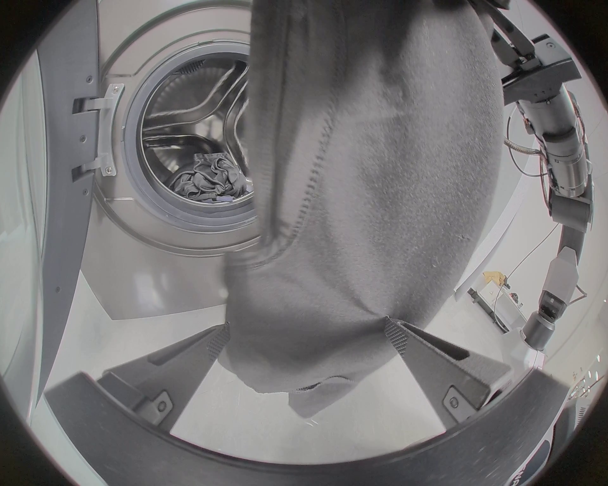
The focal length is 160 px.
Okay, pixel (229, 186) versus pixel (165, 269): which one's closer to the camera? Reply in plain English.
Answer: Pretty sure it's pixel (165, 269).
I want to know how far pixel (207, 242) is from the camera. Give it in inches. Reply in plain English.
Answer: It's about 12.4 inches away.
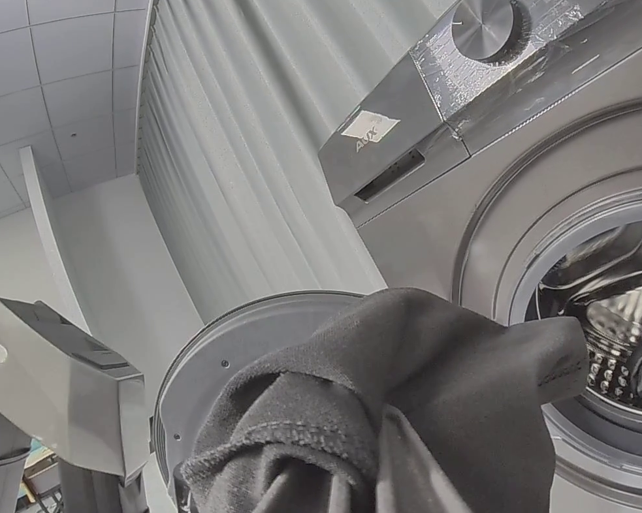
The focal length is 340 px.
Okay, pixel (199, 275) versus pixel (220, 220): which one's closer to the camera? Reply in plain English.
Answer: Pretty sure it's pixel (220, 220).
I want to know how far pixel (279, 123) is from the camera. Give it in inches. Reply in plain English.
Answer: It's about 53.1 inches away.
